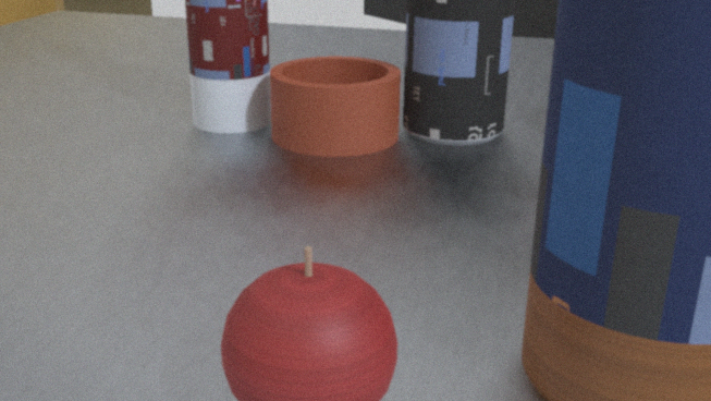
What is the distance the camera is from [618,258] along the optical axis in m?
0.264

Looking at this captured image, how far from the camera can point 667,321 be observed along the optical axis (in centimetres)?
26.5

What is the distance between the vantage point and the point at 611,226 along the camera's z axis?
0.263 meters

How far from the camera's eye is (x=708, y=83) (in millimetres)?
235

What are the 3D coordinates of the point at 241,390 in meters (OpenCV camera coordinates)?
(-0.038, 0.062, 0.263)

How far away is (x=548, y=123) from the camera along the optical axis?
0.286 meters

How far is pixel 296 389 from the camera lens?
252 mm

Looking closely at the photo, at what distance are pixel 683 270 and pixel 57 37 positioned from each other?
819mm

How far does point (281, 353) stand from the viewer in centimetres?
25.3

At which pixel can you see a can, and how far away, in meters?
(457, 57), 0.544 meters

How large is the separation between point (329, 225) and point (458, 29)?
17.7 cm

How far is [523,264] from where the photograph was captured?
1.329ft

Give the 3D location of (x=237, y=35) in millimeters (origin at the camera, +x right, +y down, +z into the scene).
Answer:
(-83, -117, 567)

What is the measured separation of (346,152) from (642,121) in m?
0.315

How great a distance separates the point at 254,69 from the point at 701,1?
0.396 metres
